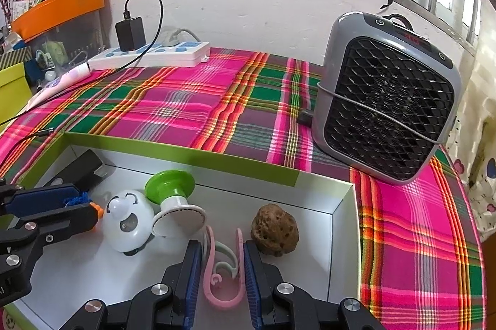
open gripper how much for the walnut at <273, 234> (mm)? 28
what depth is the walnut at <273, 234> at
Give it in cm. 11.4
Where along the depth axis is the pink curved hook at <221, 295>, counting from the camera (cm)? 11.3
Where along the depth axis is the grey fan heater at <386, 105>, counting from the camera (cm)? 11.5
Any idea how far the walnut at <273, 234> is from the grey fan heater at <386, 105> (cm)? 12.4
